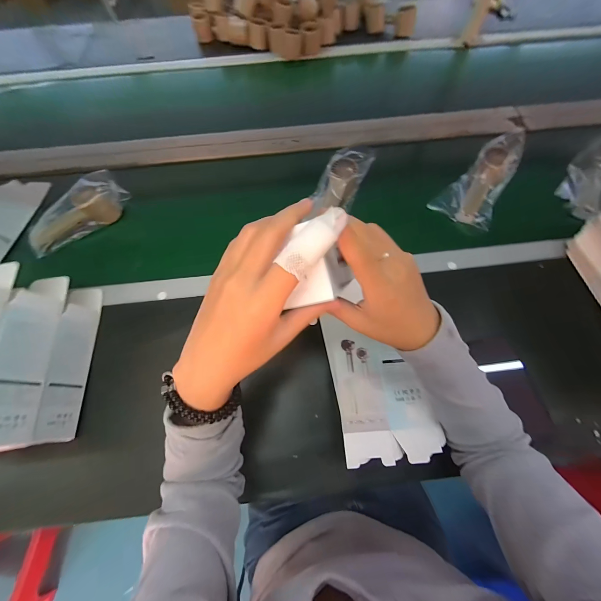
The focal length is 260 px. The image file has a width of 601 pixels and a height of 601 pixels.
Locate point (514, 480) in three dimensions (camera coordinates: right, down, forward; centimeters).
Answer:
(20.3, 17.0, 24.7)

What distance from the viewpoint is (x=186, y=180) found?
2.467 feet

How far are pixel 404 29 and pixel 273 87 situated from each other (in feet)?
1.430

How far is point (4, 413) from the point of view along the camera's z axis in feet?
0.962

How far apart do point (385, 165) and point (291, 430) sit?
0.622 meters

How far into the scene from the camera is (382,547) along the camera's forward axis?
353mm

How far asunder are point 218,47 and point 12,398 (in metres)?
1.049

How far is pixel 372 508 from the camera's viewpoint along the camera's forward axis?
0.408m

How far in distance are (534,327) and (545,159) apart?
1.348 feet

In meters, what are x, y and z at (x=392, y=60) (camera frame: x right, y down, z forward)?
(0.307, -0.801, 0.870)

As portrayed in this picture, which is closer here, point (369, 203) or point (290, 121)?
point (369, 203)

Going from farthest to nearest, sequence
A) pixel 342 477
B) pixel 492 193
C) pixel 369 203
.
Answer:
pixel 369 203, pixel 492 193, pixel 342 477

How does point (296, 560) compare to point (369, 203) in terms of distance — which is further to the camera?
point (369, 203)

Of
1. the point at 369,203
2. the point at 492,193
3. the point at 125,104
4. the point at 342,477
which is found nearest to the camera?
the point at 342,477

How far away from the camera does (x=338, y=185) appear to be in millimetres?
500

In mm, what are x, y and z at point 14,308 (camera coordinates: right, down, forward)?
(-361, 10, 329)

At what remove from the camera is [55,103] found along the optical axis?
0.869 meters

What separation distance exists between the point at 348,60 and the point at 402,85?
0.212 metres

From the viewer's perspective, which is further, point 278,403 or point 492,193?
point 492,193

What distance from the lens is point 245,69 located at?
85.5cm

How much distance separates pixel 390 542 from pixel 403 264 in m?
0.396

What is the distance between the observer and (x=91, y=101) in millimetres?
902

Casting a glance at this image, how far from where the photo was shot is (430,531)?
0.408 meters
